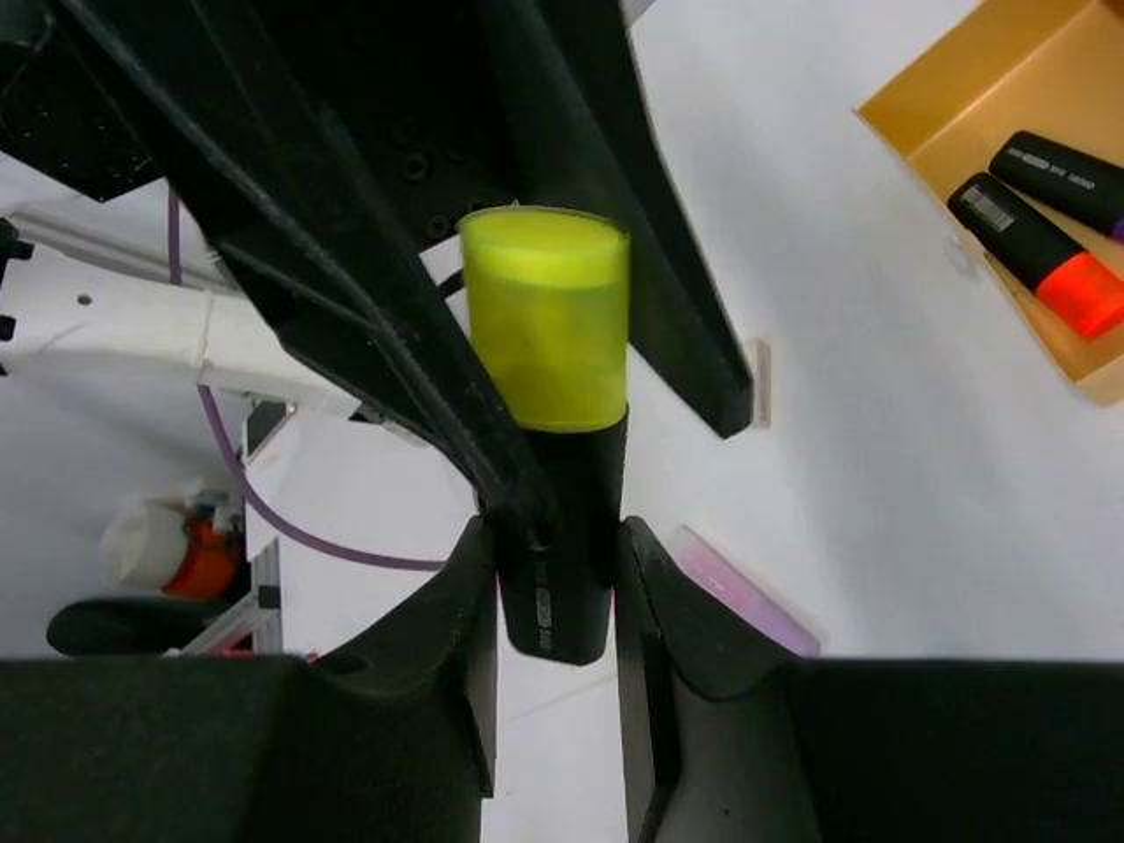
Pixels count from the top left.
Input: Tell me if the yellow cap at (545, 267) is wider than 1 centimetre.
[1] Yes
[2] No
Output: [1]
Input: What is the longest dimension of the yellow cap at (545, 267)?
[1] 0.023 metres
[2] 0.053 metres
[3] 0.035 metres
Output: [3]
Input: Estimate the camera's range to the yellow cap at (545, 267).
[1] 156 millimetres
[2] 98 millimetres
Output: [2]
